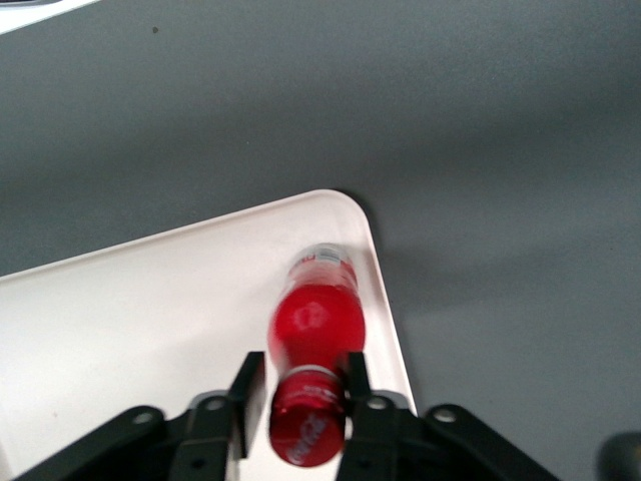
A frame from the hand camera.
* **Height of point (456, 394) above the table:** 0 millimeters
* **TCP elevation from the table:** 152 millimeters
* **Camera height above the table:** 299 millimeters
